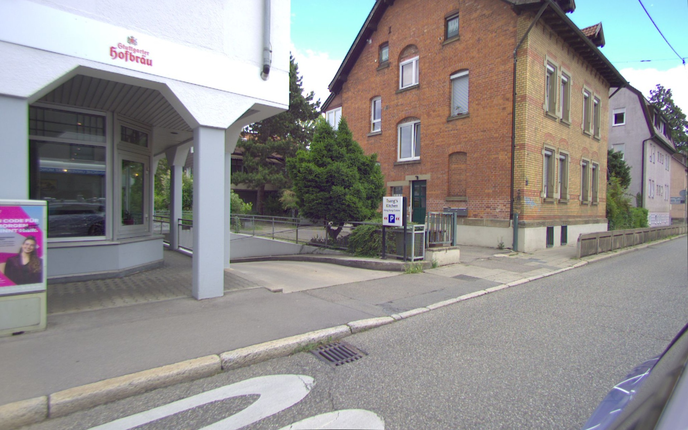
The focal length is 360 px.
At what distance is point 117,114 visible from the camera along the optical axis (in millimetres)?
7035

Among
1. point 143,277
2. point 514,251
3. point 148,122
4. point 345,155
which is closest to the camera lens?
point 143,277

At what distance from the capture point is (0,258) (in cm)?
376

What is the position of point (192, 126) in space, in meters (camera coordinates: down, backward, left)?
(-1.28, -5.62, 2.31)

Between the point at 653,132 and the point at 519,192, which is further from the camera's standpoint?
the point at 653,132

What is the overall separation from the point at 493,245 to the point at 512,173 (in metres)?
2.71

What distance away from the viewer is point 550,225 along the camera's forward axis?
14.7 metres

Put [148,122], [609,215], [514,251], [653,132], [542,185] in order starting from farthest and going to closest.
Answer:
1. [653,132]
2. [609,215]
3. [542,185]
4. [514,251]
5. [148,122]

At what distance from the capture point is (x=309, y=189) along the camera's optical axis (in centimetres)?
1126

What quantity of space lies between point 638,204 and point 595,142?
1492cm

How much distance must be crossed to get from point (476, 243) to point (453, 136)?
14.6 feet

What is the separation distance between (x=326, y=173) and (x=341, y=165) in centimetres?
54

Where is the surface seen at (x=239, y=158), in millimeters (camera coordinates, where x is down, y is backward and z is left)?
(-4474, -31590, 8906)

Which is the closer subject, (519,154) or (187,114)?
(187,114)

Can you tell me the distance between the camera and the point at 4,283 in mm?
3786

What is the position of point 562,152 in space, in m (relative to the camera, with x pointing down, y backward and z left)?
(-2.45, -15.42, -9.67)

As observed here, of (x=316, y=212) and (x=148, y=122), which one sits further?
(x=316, y=212)

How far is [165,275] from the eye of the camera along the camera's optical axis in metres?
7.08

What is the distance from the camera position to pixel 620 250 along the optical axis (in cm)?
1402

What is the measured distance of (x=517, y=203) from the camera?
1308 cm

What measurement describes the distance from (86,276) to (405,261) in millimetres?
6704

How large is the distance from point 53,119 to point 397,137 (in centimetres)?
1361

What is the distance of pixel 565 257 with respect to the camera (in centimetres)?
1158
